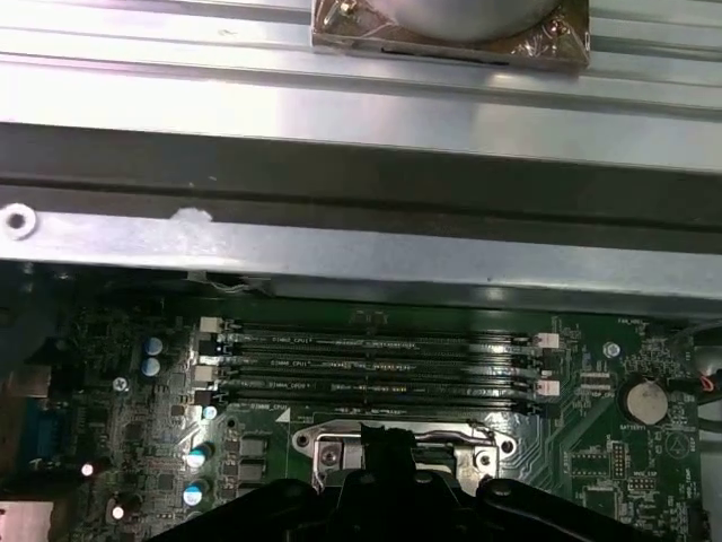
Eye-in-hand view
> Looking at this photo, would you say the spot at column 452, row 330 is nearer to the camera than the spot at column 571, row 287? (Y/N)
N.
> The spot at column 557, row 424 is how far from the camera? No need to be exact.
Approx. 21 centimetres.
> Estimate how far the spot at column 234, row 388 lies from the spot at column 309, row 405 in the physical scene. No need to be exact.
Approx. 4 centimetres.
> Guess how far the spot at column 619, row 346 is from the lens. No need to be exact.
Approx. 22 centimetres.
